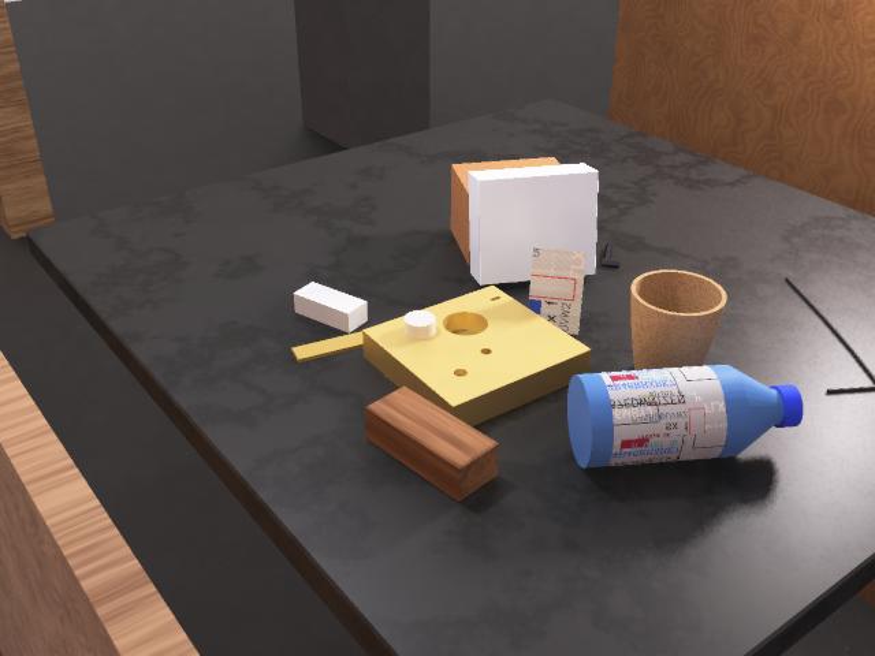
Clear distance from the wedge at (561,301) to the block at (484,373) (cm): 0.5
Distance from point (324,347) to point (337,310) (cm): 4.0
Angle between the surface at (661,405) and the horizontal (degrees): 40
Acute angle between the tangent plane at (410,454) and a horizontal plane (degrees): 90
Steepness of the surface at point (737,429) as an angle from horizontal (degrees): 77
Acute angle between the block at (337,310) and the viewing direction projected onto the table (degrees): 56
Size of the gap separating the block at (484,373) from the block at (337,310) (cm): 3.9
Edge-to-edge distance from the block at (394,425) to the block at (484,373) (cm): 1.1
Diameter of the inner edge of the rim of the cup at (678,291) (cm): 6.5
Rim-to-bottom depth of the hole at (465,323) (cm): 1.8
